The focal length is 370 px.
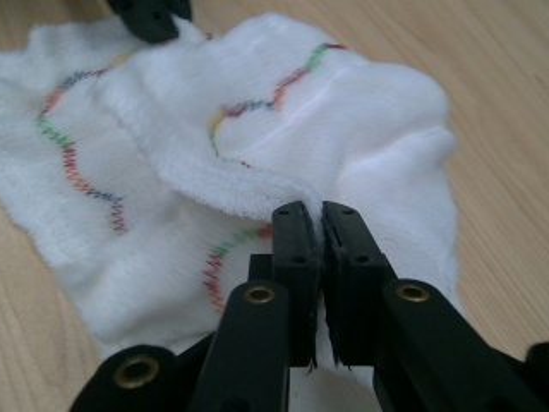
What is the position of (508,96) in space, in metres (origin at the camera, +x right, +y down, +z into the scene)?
(0.141, -0.066, 0.220)

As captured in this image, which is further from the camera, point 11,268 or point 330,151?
point 330,151

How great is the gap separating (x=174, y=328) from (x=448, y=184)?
0.14 metres

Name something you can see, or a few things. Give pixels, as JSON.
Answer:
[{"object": "cloth", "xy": [201, 155]}]

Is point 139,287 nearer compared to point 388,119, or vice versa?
point 139,287

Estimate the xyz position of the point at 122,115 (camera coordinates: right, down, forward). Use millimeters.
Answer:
(-55, -33, 137)

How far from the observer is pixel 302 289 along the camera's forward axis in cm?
7.4

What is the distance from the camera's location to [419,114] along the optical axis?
0.17 meters

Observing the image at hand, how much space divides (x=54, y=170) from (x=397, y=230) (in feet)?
0.41

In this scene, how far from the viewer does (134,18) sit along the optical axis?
0.15 m

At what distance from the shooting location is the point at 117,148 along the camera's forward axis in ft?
0.45

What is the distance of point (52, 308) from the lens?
125 mm

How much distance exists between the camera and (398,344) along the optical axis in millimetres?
62

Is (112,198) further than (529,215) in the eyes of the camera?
No

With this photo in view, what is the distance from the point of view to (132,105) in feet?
0.46

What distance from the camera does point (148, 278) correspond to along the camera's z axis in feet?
0.36

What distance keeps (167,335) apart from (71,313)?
0.119 feet

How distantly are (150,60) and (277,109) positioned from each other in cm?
5.7
